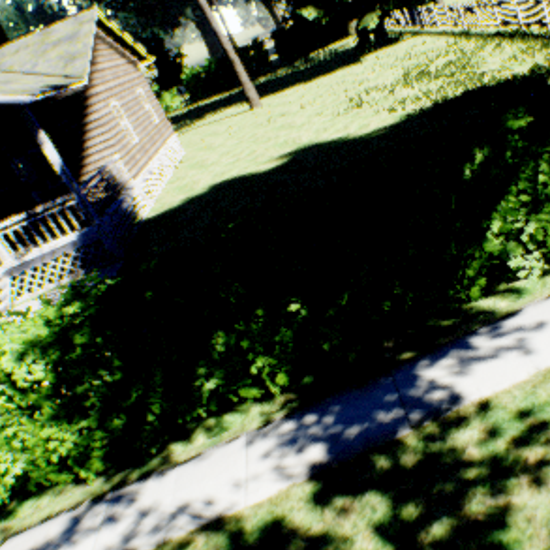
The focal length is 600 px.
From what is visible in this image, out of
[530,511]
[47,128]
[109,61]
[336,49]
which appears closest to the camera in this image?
[530,511]

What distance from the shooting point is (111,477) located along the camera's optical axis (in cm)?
760

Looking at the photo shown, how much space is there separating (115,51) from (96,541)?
952 inches

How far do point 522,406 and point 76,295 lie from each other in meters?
5.58

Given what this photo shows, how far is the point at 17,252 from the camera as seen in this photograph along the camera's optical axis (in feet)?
62.8

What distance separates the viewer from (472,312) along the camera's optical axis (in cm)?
712

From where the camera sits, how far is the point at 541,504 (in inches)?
168

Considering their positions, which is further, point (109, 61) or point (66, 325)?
point (109, 61)

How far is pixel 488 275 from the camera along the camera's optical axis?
7126 mm

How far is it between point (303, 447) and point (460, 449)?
5.84ft

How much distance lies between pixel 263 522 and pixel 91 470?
2962mm

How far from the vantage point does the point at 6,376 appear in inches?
286

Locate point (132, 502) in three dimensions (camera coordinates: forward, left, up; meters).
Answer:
(6.94, 1.46, -2.45)

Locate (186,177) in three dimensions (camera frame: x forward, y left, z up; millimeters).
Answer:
(24891, 3225, 3881)

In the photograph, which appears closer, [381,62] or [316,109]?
[316,109]

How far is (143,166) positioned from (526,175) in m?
18.7

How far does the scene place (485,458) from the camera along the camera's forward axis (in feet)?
16.1

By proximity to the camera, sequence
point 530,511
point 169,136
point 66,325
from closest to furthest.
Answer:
point 530,511
point 66,325
point 169,136

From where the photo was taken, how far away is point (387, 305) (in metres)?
6.96

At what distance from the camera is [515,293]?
276 inches

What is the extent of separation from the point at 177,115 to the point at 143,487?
52.8 meters

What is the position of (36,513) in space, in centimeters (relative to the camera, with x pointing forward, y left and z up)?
(771, 267, -277)
